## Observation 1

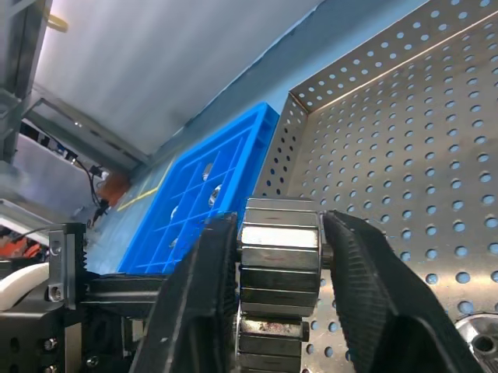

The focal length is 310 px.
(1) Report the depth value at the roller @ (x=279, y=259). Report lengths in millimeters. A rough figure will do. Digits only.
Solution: 88
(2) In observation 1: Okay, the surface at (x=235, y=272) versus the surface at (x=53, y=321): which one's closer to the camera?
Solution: surface at (x=235, y=272)
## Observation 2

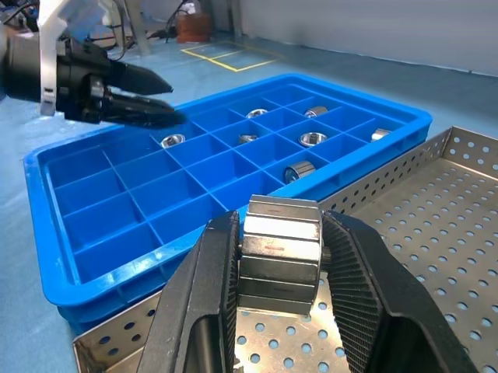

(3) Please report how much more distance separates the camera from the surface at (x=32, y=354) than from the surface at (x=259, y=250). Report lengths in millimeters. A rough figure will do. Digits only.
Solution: 125
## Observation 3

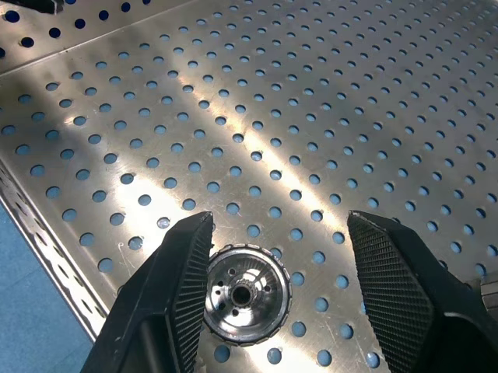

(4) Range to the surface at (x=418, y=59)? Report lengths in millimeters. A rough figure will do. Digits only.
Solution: 249
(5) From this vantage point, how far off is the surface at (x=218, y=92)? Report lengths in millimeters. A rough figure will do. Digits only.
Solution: 201
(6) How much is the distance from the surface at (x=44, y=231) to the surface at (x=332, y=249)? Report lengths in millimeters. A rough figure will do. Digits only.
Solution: 143
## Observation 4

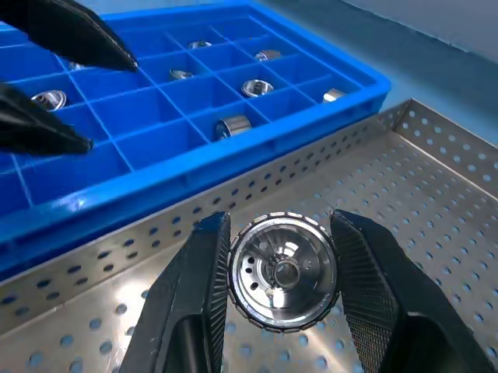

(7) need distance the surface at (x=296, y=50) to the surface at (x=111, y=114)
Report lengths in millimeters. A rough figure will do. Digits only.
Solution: 214
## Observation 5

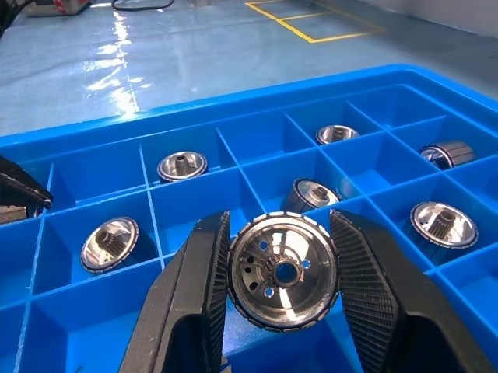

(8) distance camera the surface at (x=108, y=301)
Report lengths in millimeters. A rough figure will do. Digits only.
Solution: 149
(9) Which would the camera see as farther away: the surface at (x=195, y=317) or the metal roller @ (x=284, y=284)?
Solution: metal roller @ (x=284, y=284)
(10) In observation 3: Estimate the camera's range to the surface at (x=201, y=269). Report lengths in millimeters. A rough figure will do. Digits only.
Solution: 81
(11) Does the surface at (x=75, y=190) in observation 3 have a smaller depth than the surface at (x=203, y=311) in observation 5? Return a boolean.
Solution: false
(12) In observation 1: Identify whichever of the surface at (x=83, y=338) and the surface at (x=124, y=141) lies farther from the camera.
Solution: surface at (x=124, y=141)
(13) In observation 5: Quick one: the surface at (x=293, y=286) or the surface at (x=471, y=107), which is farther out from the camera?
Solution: surface at (x=471, y=107)
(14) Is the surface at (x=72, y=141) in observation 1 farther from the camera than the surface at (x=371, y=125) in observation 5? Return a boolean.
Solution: true
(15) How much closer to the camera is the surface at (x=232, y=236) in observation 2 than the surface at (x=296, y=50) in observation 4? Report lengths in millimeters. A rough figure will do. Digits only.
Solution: 269
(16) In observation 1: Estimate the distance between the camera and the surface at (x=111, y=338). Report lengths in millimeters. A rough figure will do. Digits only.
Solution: 128
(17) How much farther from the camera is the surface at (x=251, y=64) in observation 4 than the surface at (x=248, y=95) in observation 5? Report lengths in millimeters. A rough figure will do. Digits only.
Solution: 96
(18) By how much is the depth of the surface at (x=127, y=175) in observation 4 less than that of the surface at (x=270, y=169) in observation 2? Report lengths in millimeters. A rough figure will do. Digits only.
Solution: 137
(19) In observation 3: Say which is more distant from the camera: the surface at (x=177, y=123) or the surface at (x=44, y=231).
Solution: surface at (x=177, y=123)
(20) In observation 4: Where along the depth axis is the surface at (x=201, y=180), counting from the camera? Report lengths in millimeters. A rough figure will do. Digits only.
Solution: 204
